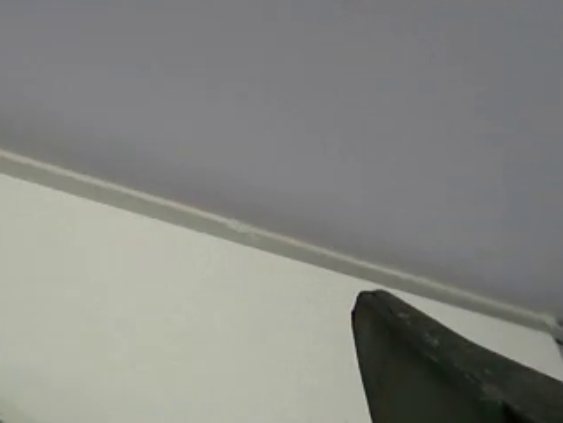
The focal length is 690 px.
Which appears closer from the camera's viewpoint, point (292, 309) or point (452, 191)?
point (292, 309)

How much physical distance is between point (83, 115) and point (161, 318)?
0.646 ft

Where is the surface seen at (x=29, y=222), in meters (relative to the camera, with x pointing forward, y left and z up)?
(0.581, 0.220, -0.010)

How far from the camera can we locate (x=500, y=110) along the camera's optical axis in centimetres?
69.5

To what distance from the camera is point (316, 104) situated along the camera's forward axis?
0.651 meters

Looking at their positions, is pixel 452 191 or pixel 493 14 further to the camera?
pixel 452 191

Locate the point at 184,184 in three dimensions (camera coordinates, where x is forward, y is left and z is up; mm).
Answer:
(706, 101, 28)

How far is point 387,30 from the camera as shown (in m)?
0.599

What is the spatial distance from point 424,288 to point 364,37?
0.394 m

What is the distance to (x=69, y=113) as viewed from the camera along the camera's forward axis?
0.612 meters

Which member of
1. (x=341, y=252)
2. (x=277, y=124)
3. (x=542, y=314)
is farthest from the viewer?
(x=542, y=314)

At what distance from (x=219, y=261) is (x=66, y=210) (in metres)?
0.163

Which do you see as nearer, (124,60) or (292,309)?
(124,60)

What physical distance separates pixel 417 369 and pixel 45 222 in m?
0.531

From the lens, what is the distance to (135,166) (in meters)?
0.675

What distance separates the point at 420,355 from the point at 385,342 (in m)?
0.020

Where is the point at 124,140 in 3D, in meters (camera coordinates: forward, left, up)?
(0.648, 0.150, 0.068)

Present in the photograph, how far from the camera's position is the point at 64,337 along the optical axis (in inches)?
20.88

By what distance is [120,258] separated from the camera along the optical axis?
0.618 meters

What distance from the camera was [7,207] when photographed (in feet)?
1.896

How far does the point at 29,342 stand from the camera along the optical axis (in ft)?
1.668

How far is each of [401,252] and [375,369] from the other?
72.7 centimetres

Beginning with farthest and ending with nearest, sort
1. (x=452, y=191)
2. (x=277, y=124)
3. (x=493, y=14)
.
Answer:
(x=452, y=191) > (x=277, y=124) > (x=493, y=14)
